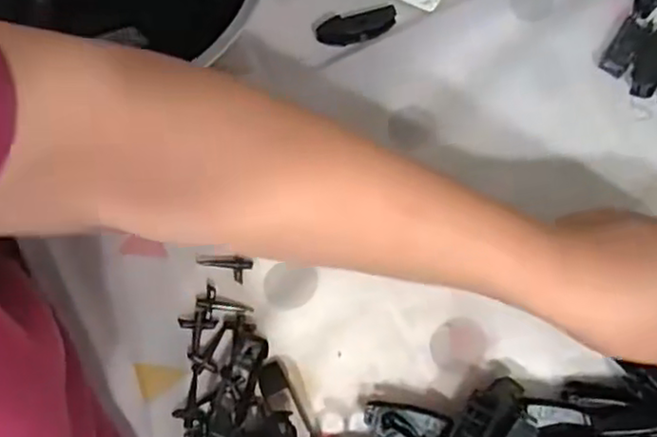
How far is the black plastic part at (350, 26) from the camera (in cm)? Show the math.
Endpoints: (314, 36), (396, 19)
Actual size ≈ 5.4 cm
Apparent size = √((396 - 314)² + (36 - 19)²) = 84 px
Focal length ≈ 650 px
Depth = focal length · actual size / apparent size = 650 · 5.4 / 84 = 41.8 cm
